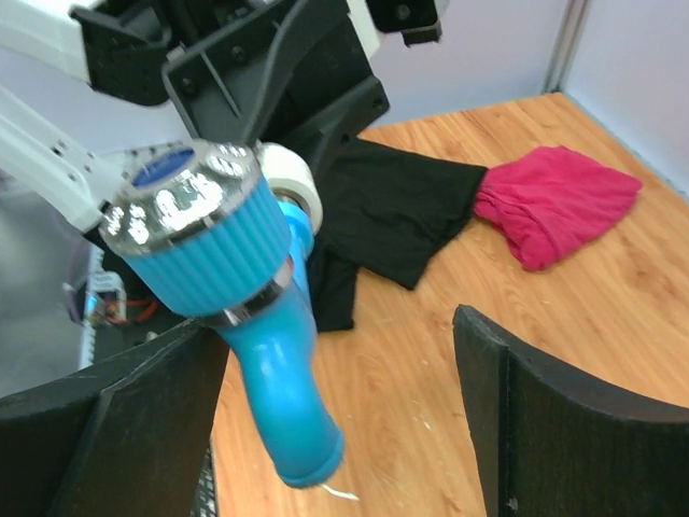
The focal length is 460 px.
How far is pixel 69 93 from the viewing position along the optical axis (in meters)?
0.692

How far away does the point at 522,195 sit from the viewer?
63.3 cm

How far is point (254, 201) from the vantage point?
99 millimetres

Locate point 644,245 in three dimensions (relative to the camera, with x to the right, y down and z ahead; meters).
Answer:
(0.407, -0.018, 0.609)

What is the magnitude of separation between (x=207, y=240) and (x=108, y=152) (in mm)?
796

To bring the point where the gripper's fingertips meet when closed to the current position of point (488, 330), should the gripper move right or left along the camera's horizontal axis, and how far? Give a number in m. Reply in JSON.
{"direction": "right", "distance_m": 0.038}

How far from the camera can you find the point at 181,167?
3.85 inches

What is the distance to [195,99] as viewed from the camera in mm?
234

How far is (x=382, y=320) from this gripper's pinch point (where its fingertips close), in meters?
0.406

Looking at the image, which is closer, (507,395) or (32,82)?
(507,395)

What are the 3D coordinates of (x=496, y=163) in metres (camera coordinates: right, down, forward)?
(0.246, -0.153, 0.736)

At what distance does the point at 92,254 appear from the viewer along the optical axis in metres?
0.633

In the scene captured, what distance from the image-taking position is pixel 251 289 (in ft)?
0.342

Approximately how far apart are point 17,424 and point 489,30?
2.960ft

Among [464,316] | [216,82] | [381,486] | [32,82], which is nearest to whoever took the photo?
[464,316]

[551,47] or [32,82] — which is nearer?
[32,82]

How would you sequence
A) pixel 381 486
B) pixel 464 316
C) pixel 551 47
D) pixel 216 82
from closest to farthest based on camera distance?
pixel 464 316, pixel 216 82, pixel 381 486, pixel 551 47

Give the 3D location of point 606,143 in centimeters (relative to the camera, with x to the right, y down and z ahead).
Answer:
(44.4, -19.4, 76.2)

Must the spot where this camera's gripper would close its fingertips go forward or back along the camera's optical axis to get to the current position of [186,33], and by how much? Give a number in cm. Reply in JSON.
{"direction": "forward", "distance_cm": 15.2}

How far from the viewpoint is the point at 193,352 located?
11.7 cm

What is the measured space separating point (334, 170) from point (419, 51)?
284 mm

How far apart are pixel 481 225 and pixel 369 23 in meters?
0.430

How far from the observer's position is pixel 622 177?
2.151 ft

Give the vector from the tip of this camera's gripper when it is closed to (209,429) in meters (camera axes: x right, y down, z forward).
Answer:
(-0.037, 0.029, -0.019)

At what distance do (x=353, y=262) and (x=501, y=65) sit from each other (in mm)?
536

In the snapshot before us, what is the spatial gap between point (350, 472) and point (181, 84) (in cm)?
36.6

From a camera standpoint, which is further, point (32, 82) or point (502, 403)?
point (32, 82)
